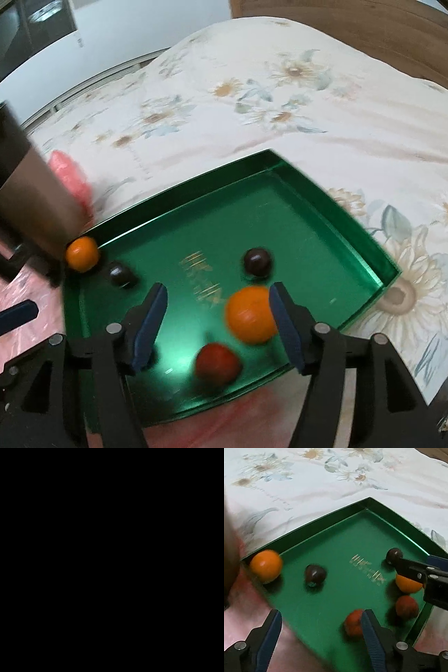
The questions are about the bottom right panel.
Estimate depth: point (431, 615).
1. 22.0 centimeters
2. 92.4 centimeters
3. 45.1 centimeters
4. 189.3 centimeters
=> 1.
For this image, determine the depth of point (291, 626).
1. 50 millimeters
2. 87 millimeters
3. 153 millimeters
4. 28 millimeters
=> 3.
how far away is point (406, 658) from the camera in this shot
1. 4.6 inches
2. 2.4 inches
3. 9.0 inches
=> 2.
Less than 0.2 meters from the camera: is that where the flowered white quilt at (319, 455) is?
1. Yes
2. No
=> 2.
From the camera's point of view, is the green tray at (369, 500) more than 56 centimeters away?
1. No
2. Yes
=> 1.
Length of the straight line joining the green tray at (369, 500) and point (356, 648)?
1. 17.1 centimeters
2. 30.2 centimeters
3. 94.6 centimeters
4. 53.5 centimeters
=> 2.
